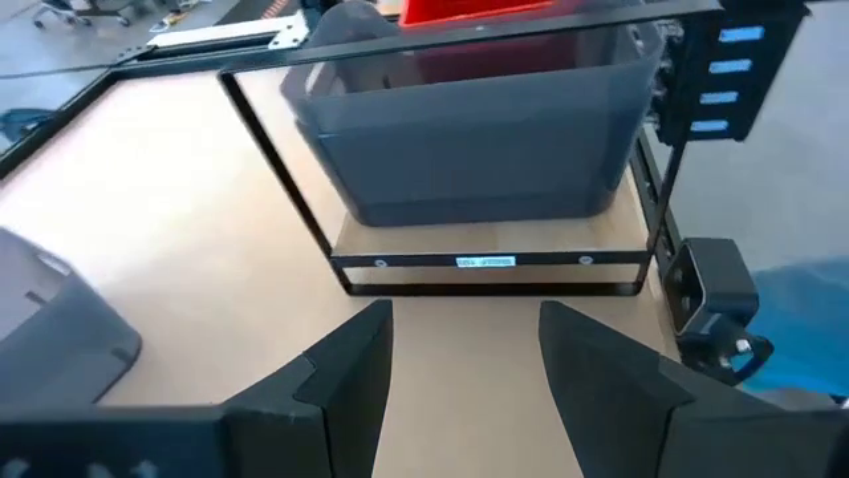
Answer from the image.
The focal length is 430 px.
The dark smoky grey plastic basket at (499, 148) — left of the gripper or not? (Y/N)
N
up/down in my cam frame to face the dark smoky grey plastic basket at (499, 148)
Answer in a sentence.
Judging by the wrist camera, the tool tip reaches alignment with the dark smoky grey plastic basket at (499, 148) by moving up.
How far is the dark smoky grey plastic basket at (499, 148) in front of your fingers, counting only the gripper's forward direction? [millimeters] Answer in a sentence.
The gripper's remaining advance to be level with the dark smoky grey plastic basket at (499, 148) is 136 mm.
